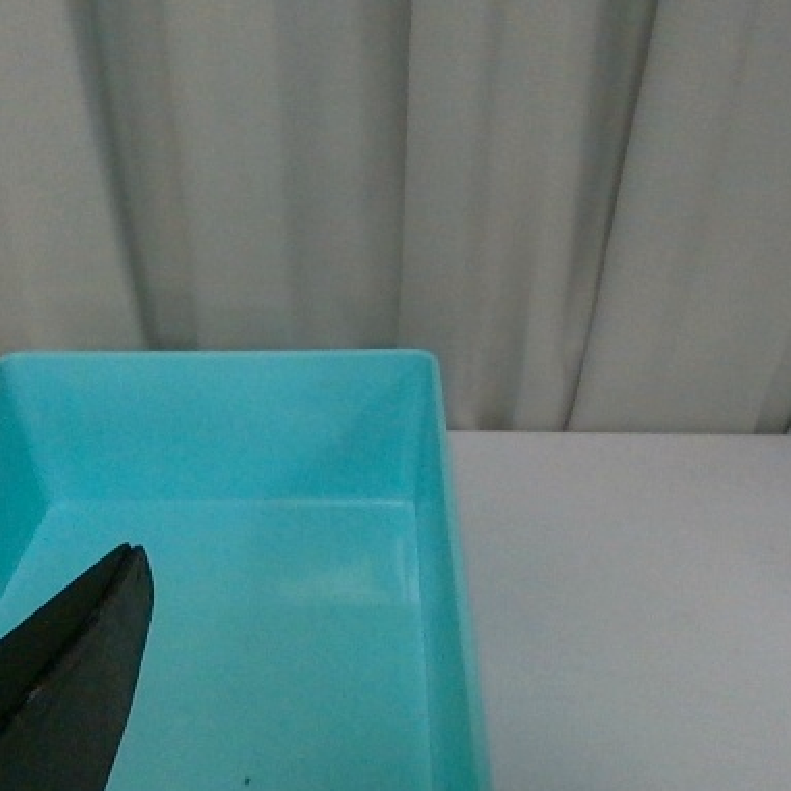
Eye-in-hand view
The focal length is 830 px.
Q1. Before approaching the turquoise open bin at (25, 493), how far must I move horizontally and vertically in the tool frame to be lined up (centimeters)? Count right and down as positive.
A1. (-21.7, 22.0)

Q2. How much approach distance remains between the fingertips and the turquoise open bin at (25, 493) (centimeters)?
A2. 29.4

